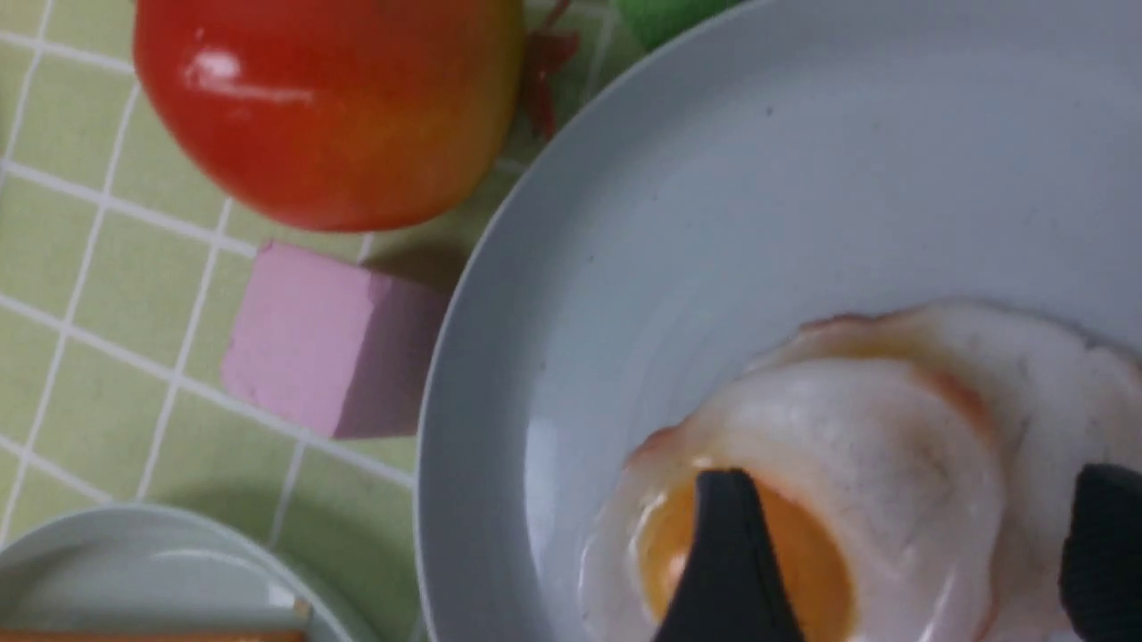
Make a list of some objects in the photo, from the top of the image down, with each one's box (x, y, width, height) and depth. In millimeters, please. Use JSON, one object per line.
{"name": "gray plate", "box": [418, 0, 724, 642], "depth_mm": 174}
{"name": "red apple", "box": [134, 0, 443, 231], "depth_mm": 146}
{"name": "pink cube", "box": [221, 243, 227, 196], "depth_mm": 174}
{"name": "fried egg", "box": [580, 300, 562, 342], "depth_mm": 143}
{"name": "gray plate", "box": [0, 505, 374, 137], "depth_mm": 227}

